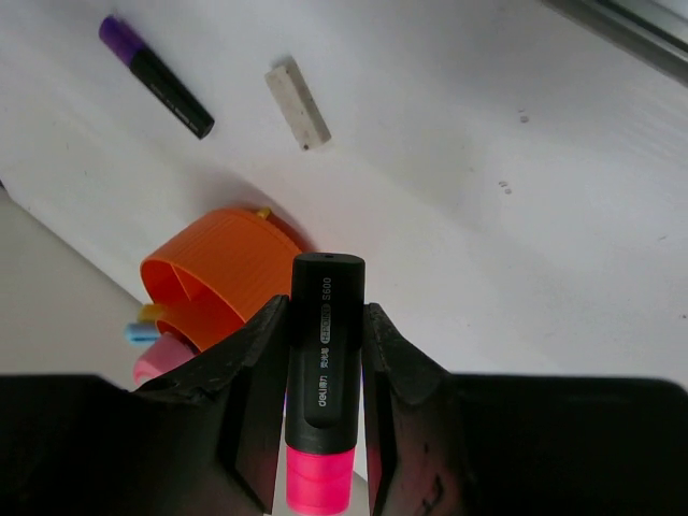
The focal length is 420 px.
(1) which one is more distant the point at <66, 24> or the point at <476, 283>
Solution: The point at <66, 24>
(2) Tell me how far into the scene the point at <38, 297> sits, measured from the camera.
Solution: 73 centimetres
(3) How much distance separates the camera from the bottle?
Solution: This photo doesn't show any bottle.
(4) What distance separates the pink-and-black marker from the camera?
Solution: 14 centimetres
